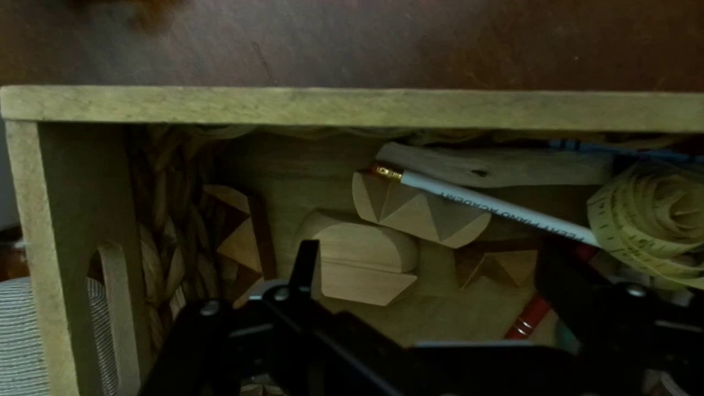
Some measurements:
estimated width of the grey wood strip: 2.0 centimetres
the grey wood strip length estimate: 11.0 centimetres
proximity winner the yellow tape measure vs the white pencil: The yellow tape measure
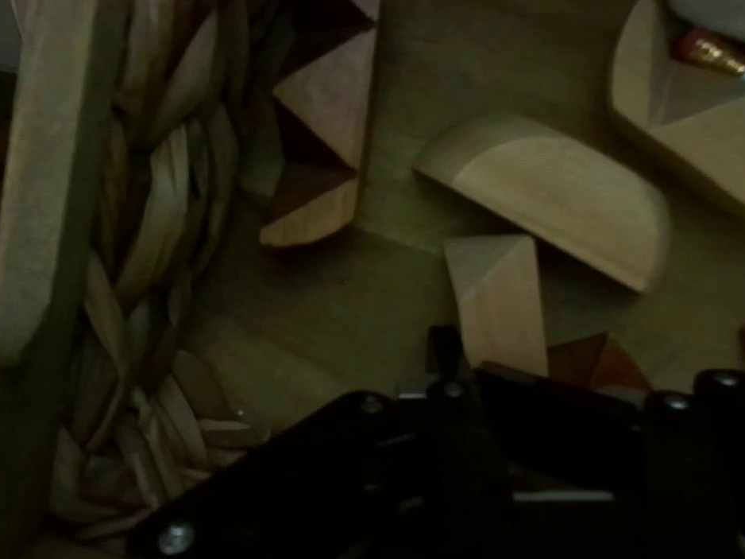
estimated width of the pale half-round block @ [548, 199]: 2.4 centimetres
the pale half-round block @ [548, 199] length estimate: 6.2 centimetres
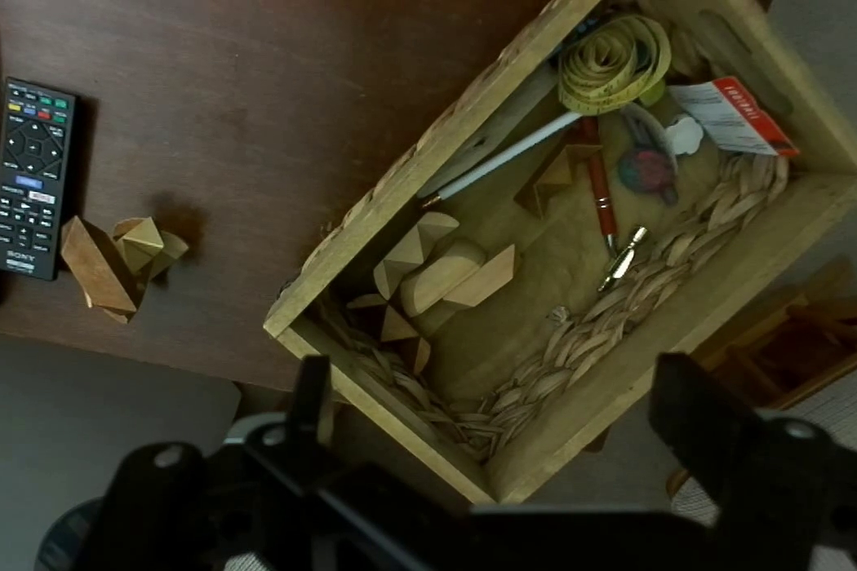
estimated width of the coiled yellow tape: 4.9 centimetres
